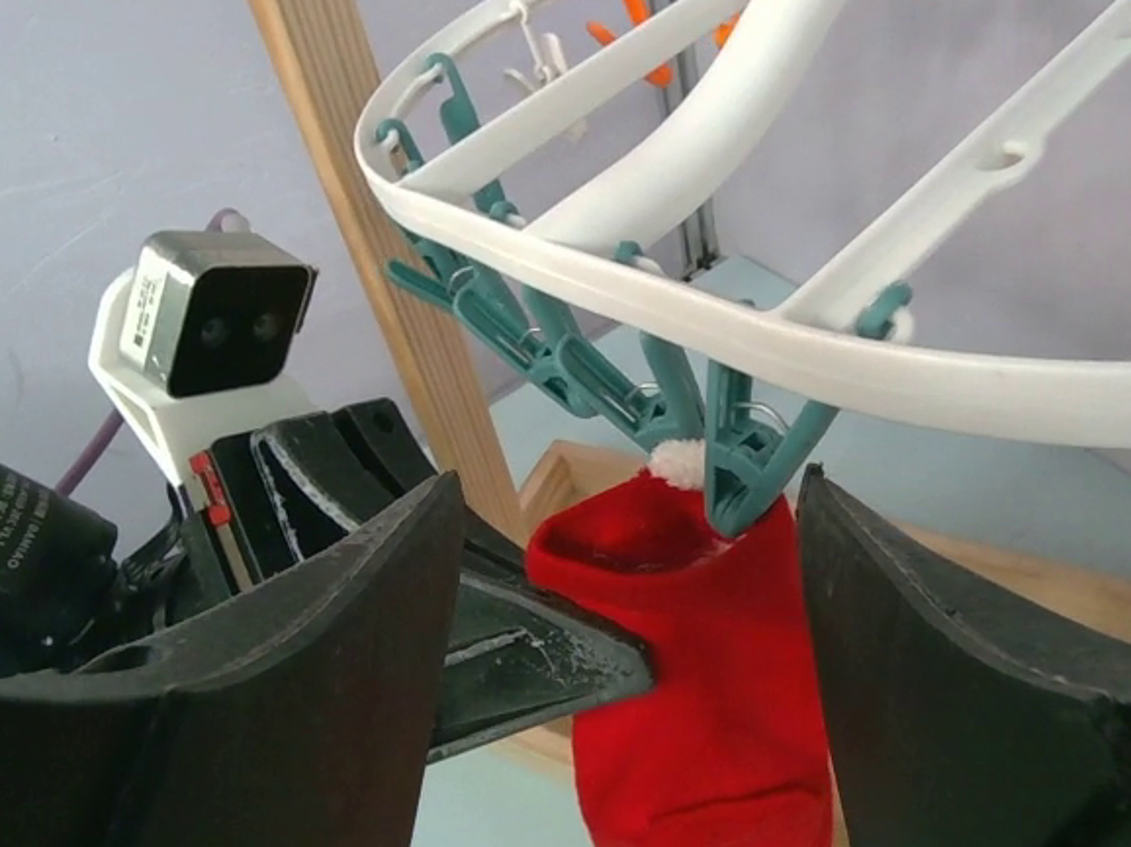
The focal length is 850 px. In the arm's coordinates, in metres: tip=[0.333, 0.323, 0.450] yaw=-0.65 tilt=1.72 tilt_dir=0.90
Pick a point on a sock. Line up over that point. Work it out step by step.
Sock: at (701, 773)
Where the gripper would land: (690, 733)
Offset right in the picture ≈ 0.001 m
Offset up in the picture ≈ -0.005 m
Picture right, in the arm's axes = (cos(yaw), sin(yaw)) = (cos(-0.65), sin(-0.65)) = (0.796, -0.605)
Picture up, in the arm's axes = (-sin(yaw), cos(yaw)) = (0.605, 0.796)
Move = offset right · picture right + offset up · picture up = 0.001 · (0.796, -0.605) + (-0.005) · (0.605, 0.796) = (-0.002, -0.005) m
Goal = tip + move = (0.333, 0.323) + (-0.002, -0.005) = (0.331, 0.318) m
Length of the move = √((-0.002)² + (-0.005)²) = 0.005 m
Lined up already (within 0.02 m)? 0.005 < 0.02, so yes
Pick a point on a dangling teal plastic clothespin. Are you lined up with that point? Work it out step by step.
Dangling teal plastic clothespin: at (754, 454)
Where the gripper would land: (690, 733)
Offset right in the picture ≈ 0.023 m
Offset up in the picture ≈ 0.030 m
Picture right, in the arm's axes = (cos(yaw), sin(yaw)) = (cos(-0.65), sin(-0.65)) = (0.796, -0.605)
Picture up, in the arm's axes = (-sin(yaw), cos(yaw)) = (0.605, 0.796)
Move = offset right · picture right + offset up · picture up = 0.023 · (0.796, -0.605) + 0.030 · (0.605, 0.796) = (0.036, 0.010) m
Goal = tip + move = (0.333, 0.323) + (0.036, 0.010) = (0.369, 0.333) m
Length of the move = √(0.036² + 0.010²) = 0.037 m
Lined up (within 0.02 m)? 0.037 ≥ 0.02, so no
